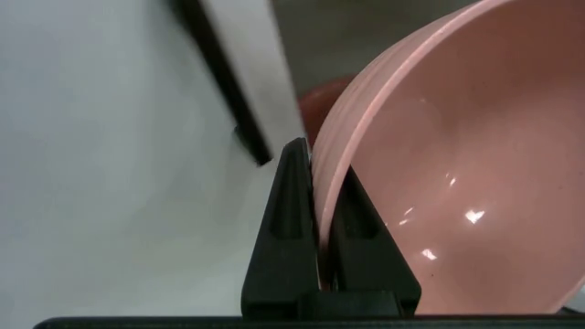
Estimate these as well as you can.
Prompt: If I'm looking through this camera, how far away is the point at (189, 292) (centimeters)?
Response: 22.7

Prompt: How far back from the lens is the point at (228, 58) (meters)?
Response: 0.131

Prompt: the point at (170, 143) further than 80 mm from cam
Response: Yes

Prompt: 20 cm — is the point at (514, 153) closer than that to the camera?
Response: Yes

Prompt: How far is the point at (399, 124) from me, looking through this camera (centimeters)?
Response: 14.4

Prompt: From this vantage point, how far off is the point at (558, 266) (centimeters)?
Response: 15.0

